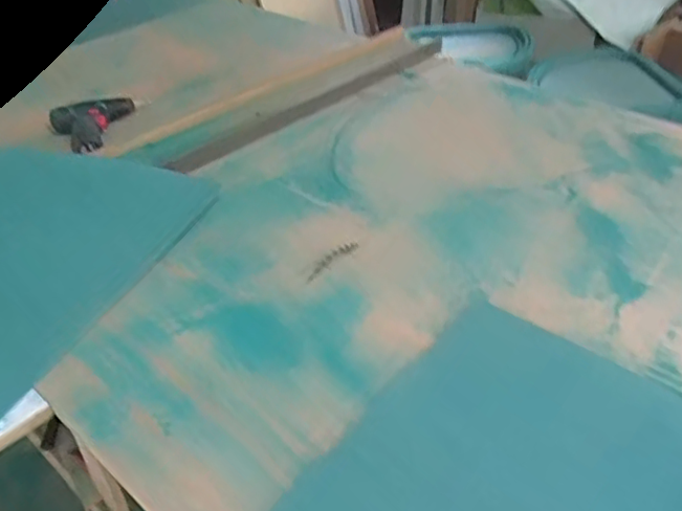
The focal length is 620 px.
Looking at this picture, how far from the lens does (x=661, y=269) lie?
910 mm

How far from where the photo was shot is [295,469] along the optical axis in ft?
2.18

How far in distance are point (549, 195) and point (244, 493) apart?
2.351 ft

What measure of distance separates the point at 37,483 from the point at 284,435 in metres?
1.06

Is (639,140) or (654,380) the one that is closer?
(654,380)

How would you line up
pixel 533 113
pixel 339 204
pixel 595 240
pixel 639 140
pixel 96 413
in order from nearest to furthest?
pixel 96 413, pixel 595 240, pixel 339 204, pixel 639 140, pixel 533 113

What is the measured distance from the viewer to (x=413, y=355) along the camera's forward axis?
0.78m

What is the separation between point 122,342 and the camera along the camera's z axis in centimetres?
81.2

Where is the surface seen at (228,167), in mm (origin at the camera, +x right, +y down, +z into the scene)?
(-207, -163, 1145)

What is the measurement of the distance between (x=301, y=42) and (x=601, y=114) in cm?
92.7

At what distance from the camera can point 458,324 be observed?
0.83 m

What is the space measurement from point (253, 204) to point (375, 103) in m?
0.41

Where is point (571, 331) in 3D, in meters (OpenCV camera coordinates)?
(0.300, 0.099, 0.808)

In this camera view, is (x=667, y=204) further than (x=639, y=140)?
No

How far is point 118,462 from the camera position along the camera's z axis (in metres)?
0.66

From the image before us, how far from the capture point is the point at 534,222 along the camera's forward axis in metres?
0.98

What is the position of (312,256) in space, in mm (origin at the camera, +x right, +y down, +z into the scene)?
(-43, 1, 945)

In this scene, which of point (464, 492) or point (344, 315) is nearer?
point (464, 492)

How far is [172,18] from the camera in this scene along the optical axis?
1667 mm

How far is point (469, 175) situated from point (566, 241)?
8.30 inches

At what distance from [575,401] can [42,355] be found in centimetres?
65.5

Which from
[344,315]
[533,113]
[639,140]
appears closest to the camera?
[344,315]

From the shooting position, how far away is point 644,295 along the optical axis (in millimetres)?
862
